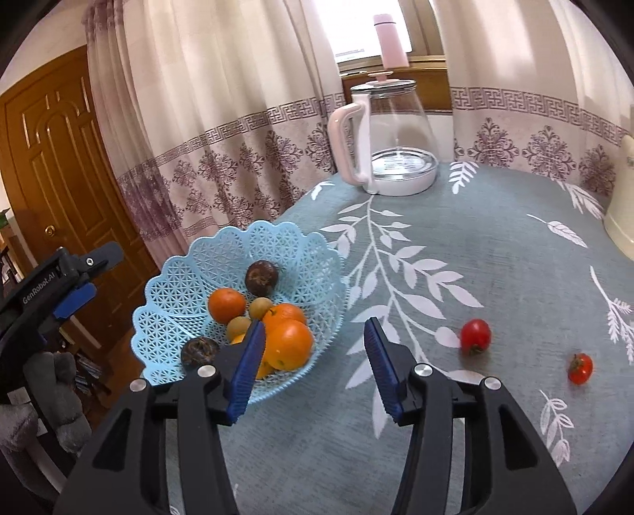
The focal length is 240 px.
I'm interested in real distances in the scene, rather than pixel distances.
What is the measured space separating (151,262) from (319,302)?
1755mm

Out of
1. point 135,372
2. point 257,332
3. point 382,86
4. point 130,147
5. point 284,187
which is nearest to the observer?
point 257,332

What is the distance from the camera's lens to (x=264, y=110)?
23.69 inches

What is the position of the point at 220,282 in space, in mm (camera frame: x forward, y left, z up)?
(284, 116, -26)

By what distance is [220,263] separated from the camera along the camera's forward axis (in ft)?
0.94

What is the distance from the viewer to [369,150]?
0.35m

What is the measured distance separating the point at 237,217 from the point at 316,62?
57.4 centimetres

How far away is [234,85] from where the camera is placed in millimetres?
533

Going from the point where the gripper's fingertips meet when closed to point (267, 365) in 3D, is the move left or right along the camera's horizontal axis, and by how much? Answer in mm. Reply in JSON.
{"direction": "left", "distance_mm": 37}

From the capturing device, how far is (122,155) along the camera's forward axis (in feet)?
3.08

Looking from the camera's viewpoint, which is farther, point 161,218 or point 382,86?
point 161,218

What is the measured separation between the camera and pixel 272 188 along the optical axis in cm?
74.4

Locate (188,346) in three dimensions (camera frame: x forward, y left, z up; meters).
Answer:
(0.191, 0.115, -0.078)

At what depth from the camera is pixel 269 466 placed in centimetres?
13.0

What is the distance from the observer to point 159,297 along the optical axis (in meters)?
0.23

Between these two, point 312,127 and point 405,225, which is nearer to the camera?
point 405,225

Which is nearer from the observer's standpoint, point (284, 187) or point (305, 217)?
point (305, 217)

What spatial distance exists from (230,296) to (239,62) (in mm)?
668

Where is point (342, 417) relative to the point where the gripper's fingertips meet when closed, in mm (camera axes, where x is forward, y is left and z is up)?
(26, -19, -81)

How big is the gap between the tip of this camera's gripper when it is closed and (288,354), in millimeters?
46

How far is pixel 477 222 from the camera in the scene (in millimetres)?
276

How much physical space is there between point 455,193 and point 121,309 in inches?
77.25

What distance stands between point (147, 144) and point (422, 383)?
1.50 meters

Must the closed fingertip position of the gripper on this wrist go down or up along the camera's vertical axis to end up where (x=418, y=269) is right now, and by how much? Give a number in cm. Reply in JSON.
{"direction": "up", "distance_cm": 2.7}

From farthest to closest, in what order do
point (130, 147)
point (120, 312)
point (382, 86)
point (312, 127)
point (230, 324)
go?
point (120, 312) → point (130, 147) → point (312, 127) → point (382, 86) → point (230, 324)

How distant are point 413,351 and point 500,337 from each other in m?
0.08

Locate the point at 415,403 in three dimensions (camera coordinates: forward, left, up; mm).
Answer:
(63, -32, -45)
